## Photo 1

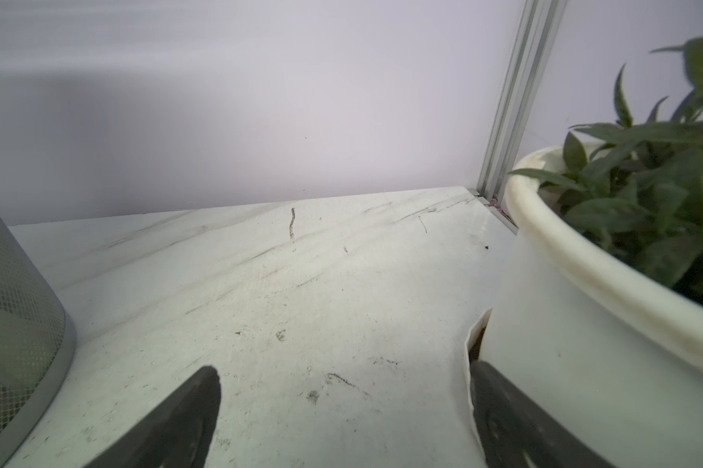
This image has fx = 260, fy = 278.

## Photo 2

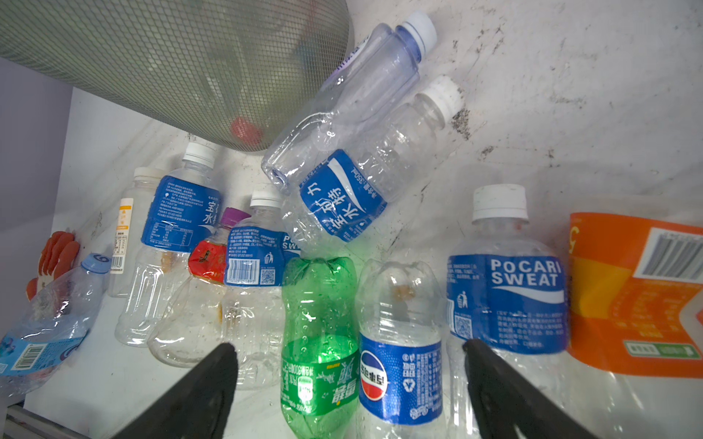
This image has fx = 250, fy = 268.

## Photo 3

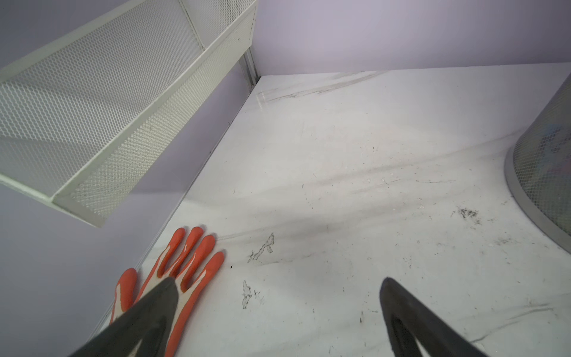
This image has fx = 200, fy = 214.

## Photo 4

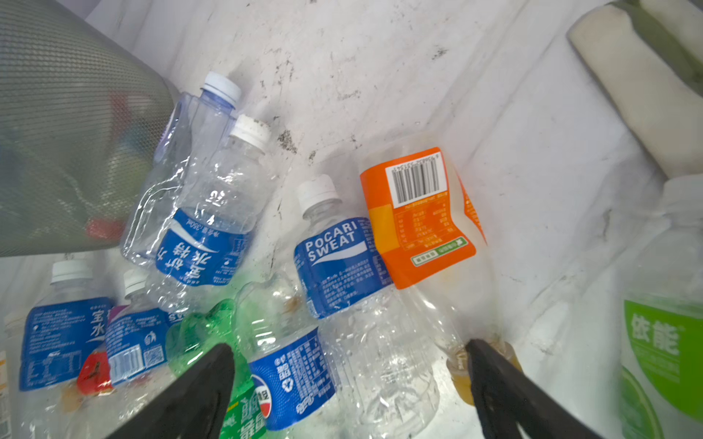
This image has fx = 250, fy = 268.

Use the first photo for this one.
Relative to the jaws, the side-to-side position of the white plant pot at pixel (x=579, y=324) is three inches to the right.
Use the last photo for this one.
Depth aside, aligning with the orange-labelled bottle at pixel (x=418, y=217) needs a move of two inches to the right and one inch up.
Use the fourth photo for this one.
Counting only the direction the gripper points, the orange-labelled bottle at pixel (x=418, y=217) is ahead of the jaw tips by three inches.
